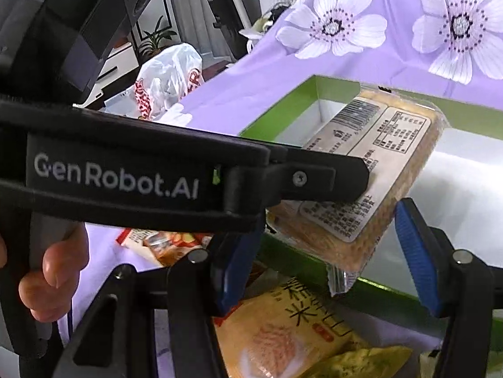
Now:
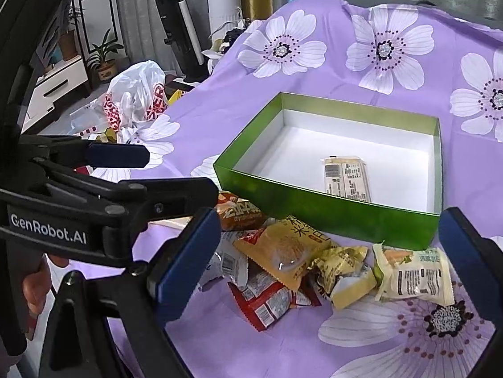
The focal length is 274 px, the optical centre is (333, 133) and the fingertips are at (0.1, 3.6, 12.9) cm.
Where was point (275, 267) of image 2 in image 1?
[242, 375]
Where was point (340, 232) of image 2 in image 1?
[376, 312]
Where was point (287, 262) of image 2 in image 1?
[260, 375]
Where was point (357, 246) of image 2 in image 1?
[395, 346]
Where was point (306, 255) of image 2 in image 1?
[295, 368]
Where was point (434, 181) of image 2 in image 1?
out of view
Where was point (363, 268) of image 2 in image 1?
out of view
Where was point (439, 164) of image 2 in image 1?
out of view
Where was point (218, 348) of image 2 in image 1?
out of view
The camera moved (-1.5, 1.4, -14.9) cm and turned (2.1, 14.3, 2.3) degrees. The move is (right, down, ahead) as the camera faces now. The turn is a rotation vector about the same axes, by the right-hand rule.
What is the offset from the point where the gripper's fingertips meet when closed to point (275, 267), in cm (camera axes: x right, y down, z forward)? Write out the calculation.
In image 1: (242, 375)
Lens distortion: too large to triangulate
Depth by eye ≈ 23.3 cm
Right of the camera ≈ -5.5 cm
Down from the camera ≈ 12.6 cm
From the fingertips = (right, down, depth) - fingertips = (-5.5, 12.6, 23.3) - (0.1, 3.6, 12.9) = (-5.6, 9.0, 10.4) cm
Between the fingers? no
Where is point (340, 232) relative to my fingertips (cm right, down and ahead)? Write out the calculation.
In image 1: (376, 312)
Lens distortion: too large to triangulate
Depth by eye ≈ 30.8 cm
Right of the camera ≈ 0.9 cm
Down from the camera ≈ 11.6 cm
From the fingertips = (right, down, depth) - fingertips = (0.9, 11.6, 30.8) - (0.1, 3.6, 12.9) = (0.8, 8.0, 17.9) cm
Between the fingers? no
